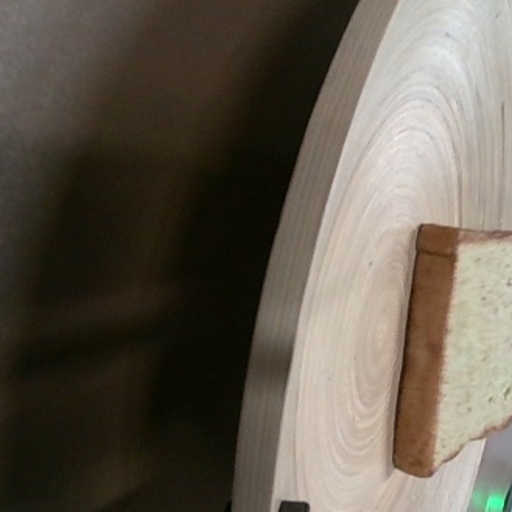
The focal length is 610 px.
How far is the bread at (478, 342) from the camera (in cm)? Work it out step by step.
Real span ≈ 10.6 cm
Edges: (467, 443), (492, 230)
Span in the image = √((492 - 467)² + (443 - 230)²) = 214 px
Distance = focal length · real span / span in the image = 610 · 10.6 / 214 = 30.2 cm
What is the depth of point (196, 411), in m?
0.162
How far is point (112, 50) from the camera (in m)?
0.114
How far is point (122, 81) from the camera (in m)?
0.118
